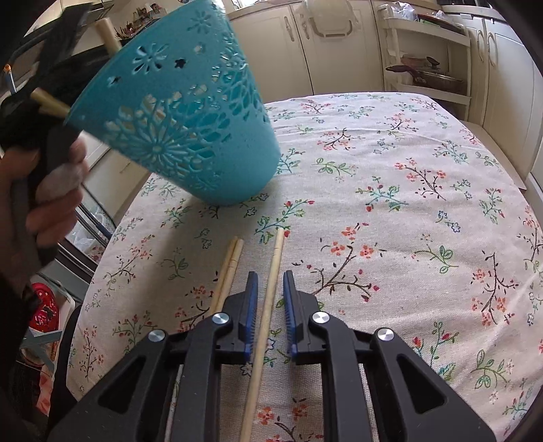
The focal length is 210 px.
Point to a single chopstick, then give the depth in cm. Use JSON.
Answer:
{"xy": [272, 289], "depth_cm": 12.7}

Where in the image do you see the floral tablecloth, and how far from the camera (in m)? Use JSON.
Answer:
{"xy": [407, 211], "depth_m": 0.133}

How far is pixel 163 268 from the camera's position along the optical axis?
0.537ft

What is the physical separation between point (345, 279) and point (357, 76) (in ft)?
3.404

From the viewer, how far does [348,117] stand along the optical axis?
0.244m

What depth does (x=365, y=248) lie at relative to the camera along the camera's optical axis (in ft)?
0.418

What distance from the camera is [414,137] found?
185 millimetres

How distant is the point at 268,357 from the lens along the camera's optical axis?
0.330 feet

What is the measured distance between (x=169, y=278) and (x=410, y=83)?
93.2cm

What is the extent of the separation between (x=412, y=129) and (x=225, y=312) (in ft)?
0.909

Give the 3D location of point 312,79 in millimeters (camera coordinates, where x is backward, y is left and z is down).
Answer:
(-821, -201, -725)

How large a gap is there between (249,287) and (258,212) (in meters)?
0.081

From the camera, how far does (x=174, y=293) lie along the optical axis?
0.473 ft

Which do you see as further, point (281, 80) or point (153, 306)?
point (281, 80)

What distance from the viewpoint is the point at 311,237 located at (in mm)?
145

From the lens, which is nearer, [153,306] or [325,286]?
[325,286]

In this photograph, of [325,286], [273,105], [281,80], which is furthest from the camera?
[281,80]

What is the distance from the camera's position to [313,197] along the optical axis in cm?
16.9

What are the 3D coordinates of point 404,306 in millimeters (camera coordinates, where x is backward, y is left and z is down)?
(-94, -75, 44)

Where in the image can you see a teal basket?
(183, 126)
